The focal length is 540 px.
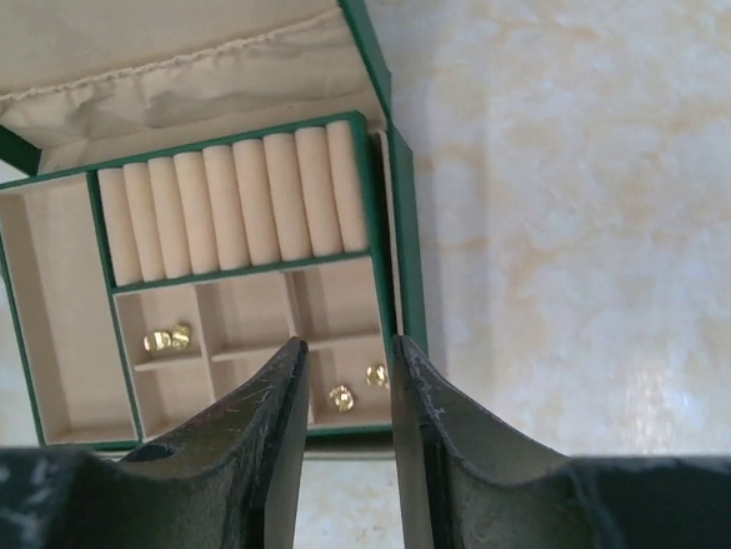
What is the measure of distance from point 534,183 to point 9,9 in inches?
10.67

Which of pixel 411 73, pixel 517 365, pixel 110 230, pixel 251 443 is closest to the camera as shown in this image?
pixel 251 443

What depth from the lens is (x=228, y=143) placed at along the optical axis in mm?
267

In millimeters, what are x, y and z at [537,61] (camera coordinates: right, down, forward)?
(101, -124, 314)

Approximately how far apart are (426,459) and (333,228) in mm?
193

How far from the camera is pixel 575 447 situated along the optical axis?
0.303 m

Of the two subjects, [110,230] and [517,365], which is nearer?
[110,230]

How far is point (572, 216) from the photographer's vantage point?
1.007 ft

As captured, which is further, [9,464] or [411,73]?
[411,73]

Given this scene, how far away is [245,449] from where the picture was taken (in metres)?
0.074

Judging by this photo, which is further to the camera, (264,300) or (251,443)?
(264,300)

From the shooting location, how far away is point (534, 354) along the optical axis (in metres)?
0.310

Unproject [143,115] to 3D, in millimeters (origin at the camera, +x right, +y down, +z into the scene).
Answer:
(-118, -85, 286)

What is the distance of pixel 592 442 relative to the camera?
0.300 m

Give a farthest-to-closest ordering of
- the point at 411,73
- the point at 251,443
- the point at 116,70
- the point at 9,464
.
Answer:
the point at 411,73, the point at 116,70, the point at 251,443, the point at 9,464

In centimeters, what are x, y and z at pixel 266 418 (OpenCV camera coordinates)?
(-1.6, 2.4, 8.9)

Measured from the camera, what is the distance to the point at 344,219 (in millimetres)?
261

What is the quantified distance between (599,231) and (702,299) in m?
0.064

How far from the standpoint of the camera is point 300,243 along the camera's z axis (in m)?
0.267

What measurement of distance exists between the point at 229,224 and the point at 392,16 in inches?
6.81

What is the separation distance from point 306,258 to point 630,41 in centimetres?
22.0

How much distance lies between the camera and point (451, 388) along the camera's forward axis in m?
0.105

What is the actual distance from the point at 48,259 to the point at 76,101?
0.098 m
